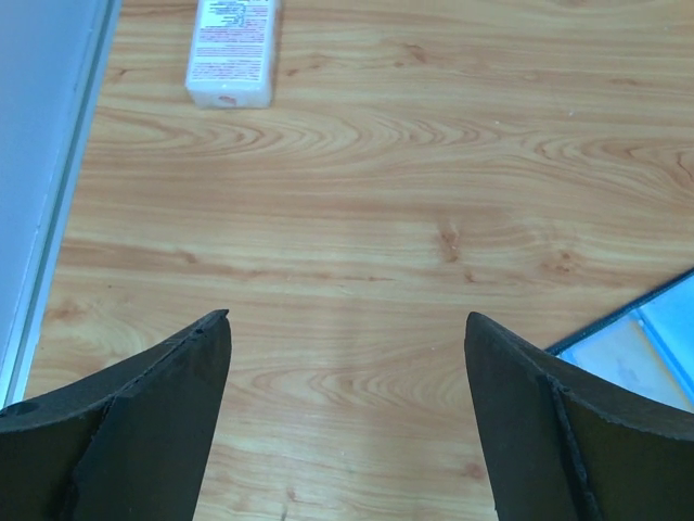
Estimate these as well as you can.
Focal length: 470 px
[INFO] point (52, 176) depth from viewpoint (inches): 17.9
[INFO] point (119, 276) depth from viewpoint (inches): 15.1
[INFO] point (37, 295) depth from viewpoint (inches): 16.9
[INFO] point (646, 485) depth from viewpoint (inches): 2.3
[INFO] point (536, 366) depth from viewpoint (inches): 3.8
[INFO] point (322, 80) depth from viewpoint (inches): 16.6
